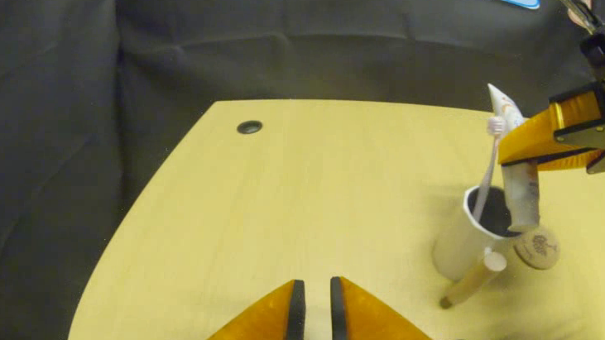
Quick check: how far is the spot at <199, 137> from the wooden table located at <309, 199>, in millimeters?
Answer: 304 millimeters or so.
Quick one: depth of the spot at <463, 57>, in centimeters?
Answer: I'd estimate 55.4 centimeters.
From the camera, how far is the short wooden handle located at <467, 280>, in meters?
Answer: It's about 0.198 meters away.
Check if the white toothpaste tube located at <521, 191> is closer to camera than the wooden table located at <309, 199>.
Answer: Yes.
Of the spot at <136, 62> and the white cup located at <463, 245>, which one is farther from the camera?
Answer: The spot at <136, 62>.
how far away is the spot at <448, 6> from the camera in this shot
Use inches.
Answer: I'd estimate 18.5 inches.
